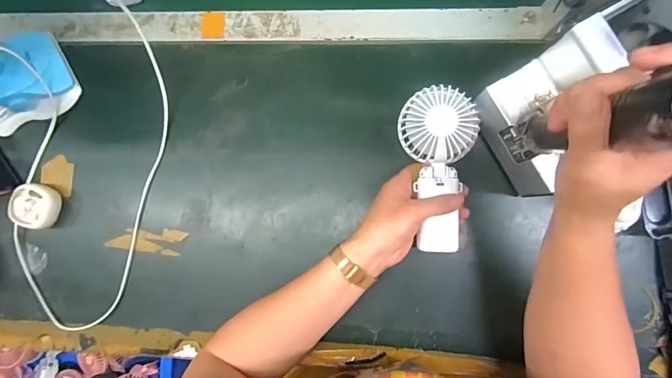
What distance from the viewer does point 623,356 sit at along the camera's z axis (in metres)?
0.322

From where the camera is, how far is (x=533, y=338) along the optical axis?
354 mm

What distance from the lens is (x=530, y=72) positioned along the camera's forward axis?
1.179 feet

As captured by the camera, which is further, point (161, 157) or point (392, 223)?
point (161, 157)

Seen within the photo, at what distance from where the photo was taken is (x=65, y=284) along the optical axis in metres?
0.480

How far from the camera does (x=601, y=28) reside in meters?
0.299

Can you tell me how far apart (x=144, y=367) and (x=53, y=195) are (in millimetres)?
439

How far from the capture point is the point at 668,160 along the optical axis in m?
0.223

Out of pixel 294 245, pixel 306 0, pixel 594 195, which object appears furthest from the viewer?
pixel 306 0

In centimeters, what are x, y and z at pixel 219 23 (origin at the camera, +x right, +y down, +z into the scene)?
(-14.9, -21.2, 47.1)

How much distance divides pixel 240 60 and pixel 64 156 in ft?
0.869

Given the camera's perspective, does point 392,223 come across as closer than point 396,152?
Yes

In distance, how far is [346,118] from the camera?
47.0 cm

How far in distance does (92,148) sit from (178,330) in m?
0.267

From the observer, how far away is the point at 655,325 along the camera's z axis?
0.411 m

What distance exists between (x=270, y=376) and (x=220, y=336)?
6.8cm

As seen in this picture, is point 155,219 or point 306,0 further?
point 306,0

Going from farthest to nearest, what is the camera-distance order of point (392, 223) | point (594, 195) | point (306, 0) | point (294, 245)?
point (306, 0) > point (294, 245) > point (392, 223) > point (594, 195)

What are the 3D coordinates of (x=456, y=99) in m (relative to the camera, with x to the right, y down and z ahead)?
(0.130, -0.097, 0.398)

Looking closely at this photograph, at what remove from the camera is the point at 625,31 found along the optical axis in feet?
1.221

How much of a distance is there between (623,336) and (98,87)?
0.645 m

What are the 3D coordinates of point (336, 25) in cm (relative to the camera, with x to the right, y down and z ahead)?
(0.0, -20.3, 45.9)

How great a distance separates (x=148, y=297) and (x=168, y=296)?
0.026m
